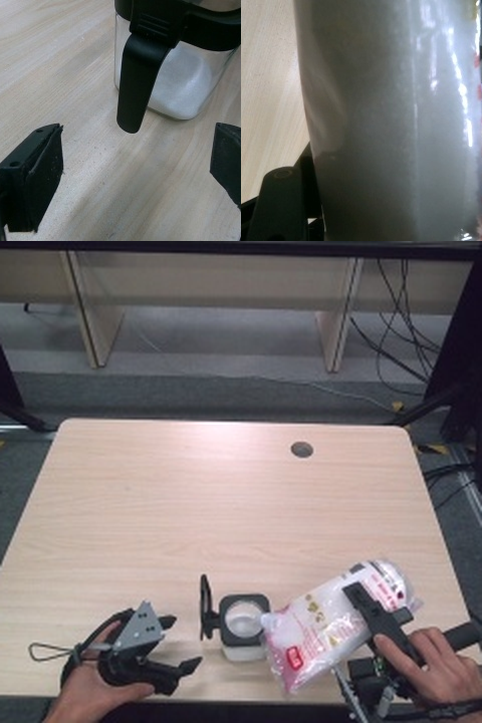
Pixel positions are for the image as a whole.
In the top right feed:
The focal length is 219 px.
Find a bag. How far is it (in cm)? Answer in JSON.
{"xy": [396, 110], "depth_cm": 5.8}
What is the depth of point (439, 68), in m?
0.059
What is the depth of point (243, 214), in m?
0.069
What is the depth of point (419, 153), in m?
0.060
